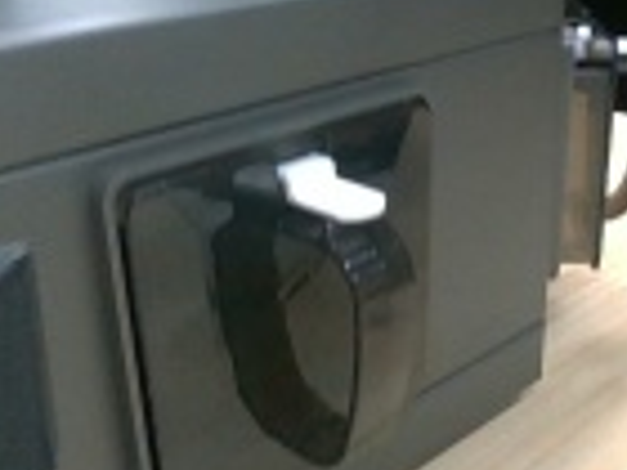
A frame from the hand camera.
Which is closest to the camera between point (338, 141) and point (15, 33)? Tell me briefly.
Pretty sure it's point (15, 33).

Which is closest to the camera between point (472, 91) and point (244, 230)? Tell me briefly.
Pretty sure it's point (244, 230).

Which is closest to the camera between point (181, 252) and point (275, 414)? Tell me briefly.
Pretty sure it's point (181, 252).

Is point (356, 55) in excess of 48 cm from the lens?
No.

If you stretched a string from point (356, 55) straight to point (338, 141), how long would it be? Tell me briefly.
I'd say 2 cm.

What is the direct line distance between point (275, 414) and point (244, 230)? Tell me briefly.
That's roughly 4 cm.

Based on this photo, what's the distance between point (181, 252) and point (472, 91)? Tell me briefly.
I'd say 9 cm.

